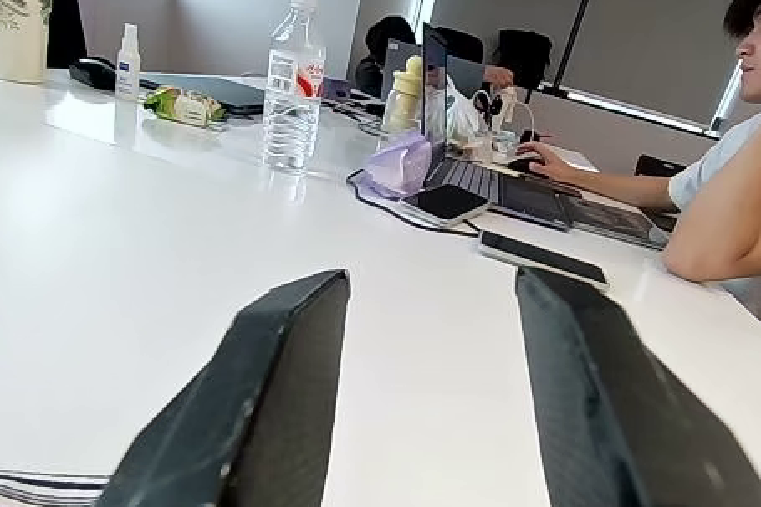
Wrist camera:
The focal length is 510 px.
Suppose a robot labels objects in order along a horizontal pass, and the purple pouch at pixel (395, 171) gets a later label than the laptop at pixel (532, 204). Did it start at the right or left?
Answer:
right
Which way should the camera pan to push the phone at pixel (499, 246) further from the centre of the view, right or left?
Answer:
left
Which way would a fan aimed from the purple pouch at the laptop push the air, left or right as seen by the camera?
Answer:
right
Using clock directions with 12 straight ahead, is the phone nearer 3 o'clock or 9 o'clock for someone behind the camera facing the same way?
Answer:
3 o'clock
